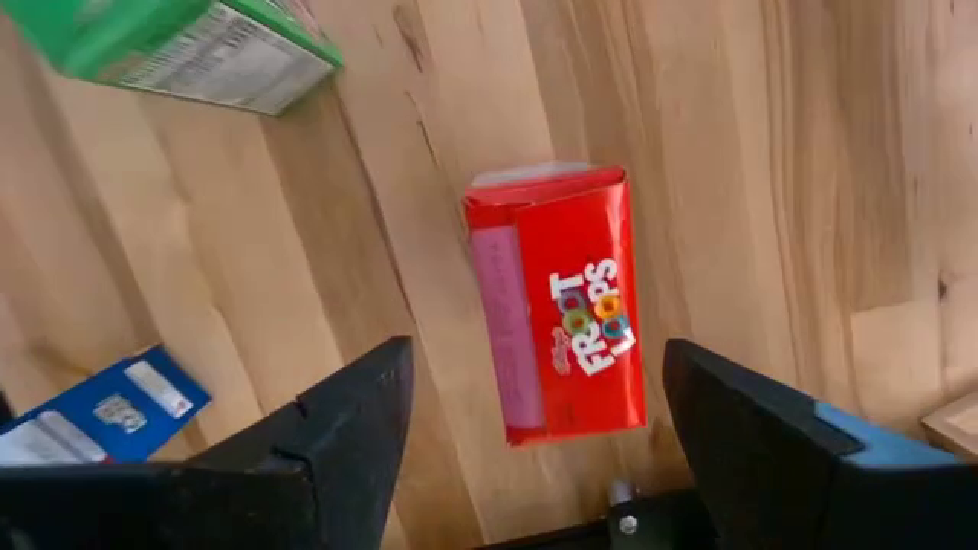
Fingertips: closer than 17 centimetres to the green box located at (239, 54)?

yes

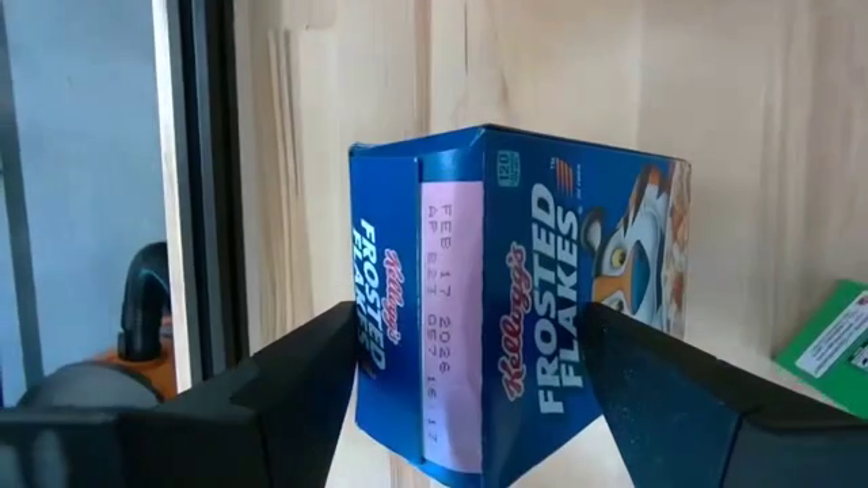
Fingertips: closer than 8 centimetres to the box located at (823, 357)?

no

